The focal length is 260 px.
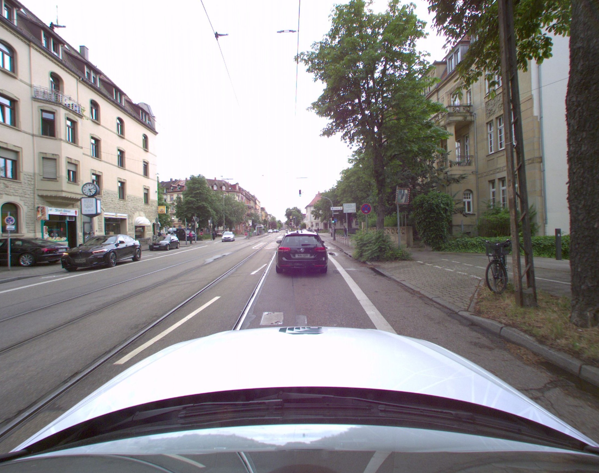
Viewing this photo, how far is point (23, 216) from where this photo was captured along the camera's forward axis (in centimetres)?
1765

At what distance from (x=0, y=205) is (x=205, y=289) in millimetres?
19030

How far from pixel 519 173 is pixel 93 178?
3106cm

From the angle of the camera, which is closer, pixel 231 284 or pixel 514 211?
pixel 514 211

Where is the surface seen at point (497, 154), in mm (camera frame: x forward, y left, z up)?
(17422, -13119, 5363)

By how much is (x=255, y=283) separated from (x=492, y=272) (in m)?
5.74

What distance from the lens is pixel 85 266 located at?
12.3m

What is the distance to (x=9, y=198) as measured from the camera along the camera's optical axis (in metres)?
16.7

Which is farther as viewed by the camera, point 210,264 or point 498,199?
point 498,199

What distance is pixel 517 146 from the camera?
14.9ft

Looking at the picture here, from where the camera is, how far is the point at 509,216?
4.53 metres

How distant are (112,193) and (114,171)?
2.38 meters

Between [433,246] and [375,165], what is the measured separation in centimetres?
585

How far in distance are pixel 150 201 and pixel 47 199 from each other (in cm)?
1536

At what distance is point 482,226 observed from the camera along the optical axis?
16.4 m

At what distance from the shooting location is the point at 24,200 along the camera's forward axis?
58.0 feet

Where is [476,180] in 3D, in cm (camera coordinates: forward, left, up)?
(1926, -1296, 408)

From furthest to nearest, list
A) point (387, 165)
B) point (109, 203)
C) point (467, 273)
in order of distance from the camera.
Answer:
point (109, 203) > point (387, 165) > point (467, 273)

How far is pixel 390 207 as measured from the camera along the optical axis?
1682 cm

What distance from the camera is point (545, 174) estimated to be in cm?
1475

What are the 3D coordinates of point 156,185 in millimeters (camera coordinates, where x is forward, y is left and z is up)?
(36020, 19815, 6966)

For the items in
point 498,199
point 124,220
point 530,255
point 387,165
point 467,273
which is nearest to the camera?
point 530,255

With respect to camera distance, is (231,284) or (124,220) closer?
(231,284)
